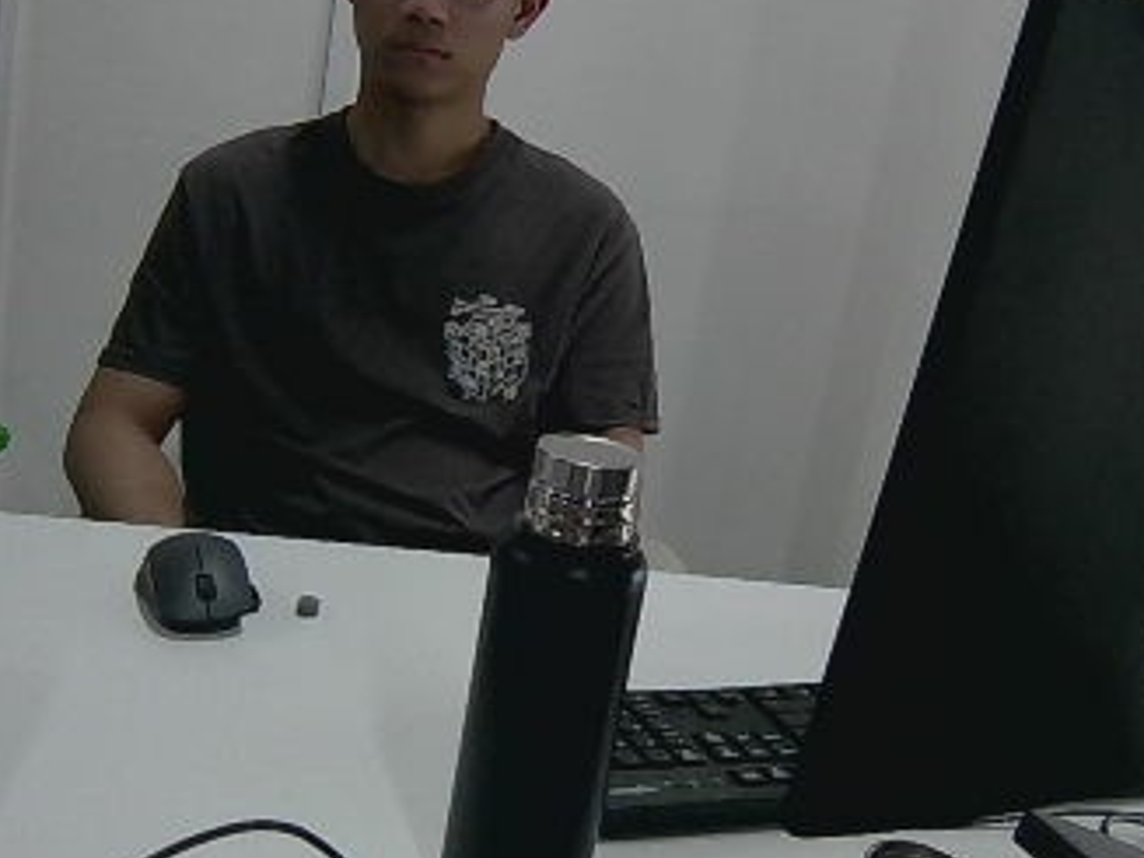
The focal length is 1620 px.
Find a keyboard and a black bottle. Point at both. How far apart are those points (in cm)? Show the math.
Keyboard: at (701, 754), depth ≈ 91.6 cm
Black bottle: at (568, 576), depth ≈ 69.6 cm
Gap across the image ≈ 12.7 cm
Depth gap = 91.6 - 69.6 = 22.0 cm
Straight-line distance = sqrt(gap across the image^2 + depth gap^2) = sqrt(12.7^2 + 22.0^2) = 25.4 cm
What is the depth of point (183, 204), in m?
1.513
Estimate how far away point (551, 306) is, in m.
1.533
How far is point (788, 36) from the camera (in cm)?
237.4
